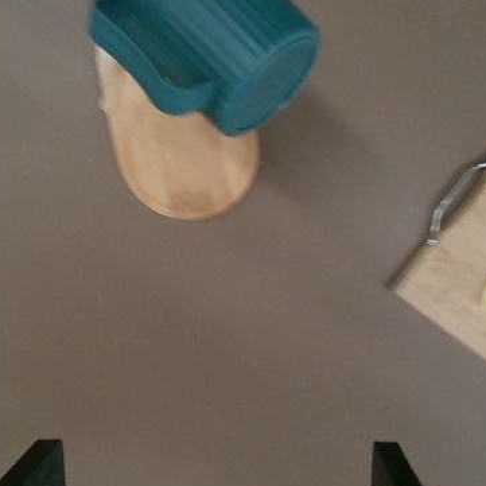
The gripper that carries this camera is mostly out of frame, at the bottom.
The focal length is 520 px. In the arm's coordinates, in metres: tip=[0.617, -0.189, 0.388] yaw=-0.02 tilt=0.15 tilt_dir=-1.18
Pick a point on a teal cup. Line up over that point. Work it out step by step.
Teal cup: pixel (197, 23)
Where the gripper would land: (217, 249)
Error right in the picture ≈ -0.005 m
Error up in the picture ≈ 0.163 m
Picture right, in the arm's axes = (cos(yaw), sin(yaw)) = (cos(-0.02), sin(-0.02)) = (1.000, -0.020)
Picture up, in the arm's axes = (-sin(yaw), cos(yaw)) = (0.020, 1.000)
Move = error right · picture right + error up · picture up = -0.005 · (1.000, -0.020) + 0.163 · (0.020, 1.000) = (-0.002, 0.163) m
Target = tip + move = (0.617, -0.189) + (-0.002, 0.163) = (0.615, -0.026) m
Distance to move = √((-0.002)² + 0.163²) = 0.163 m
Lined up before moving (within 0.02 m)? 0.163 ≥ 0.02, so no
